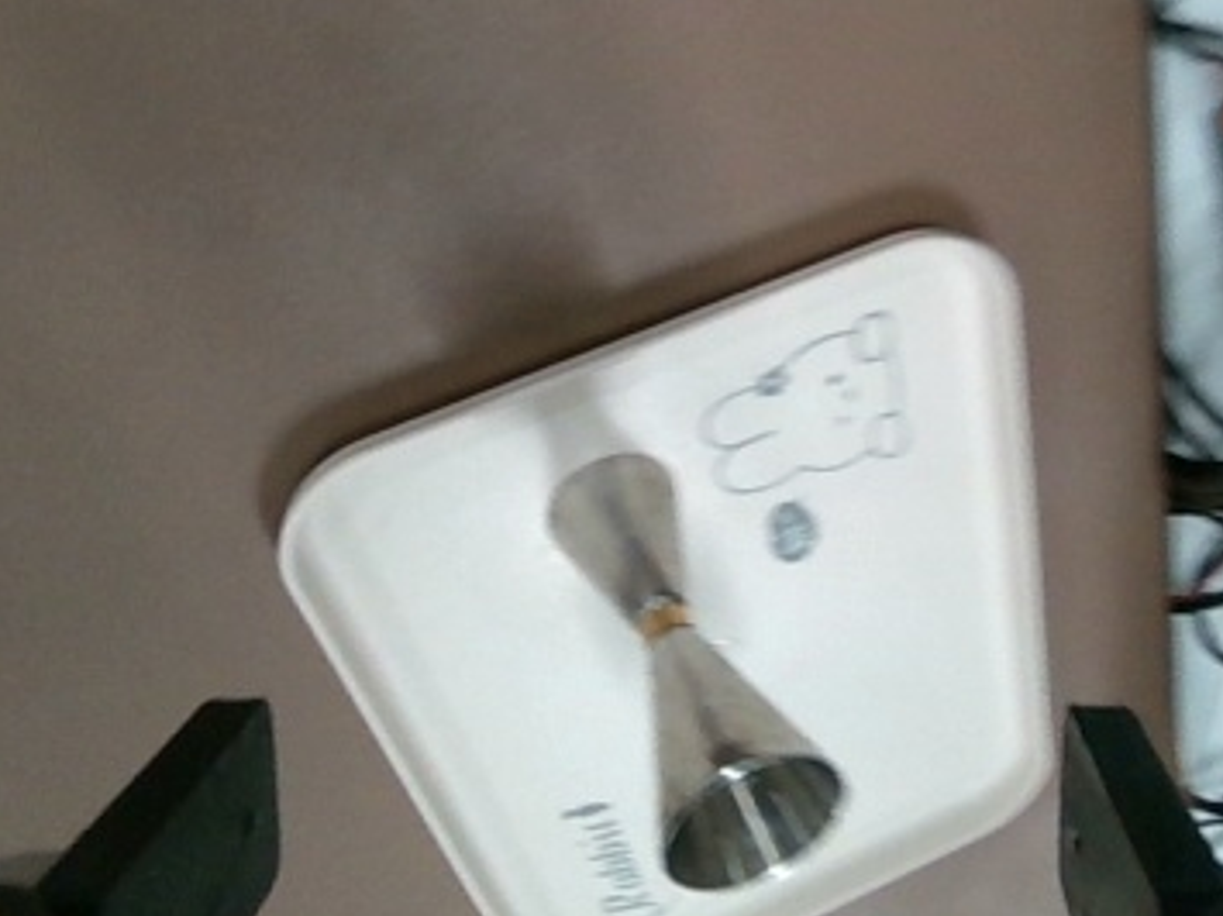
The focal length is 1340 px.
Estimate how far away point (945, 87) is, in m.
0.367
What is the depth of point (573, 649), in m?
0.422
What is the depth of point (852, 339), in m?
0.397
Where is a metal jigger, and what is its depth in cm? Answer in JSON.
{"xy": [752, 790], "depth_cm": 30.7}
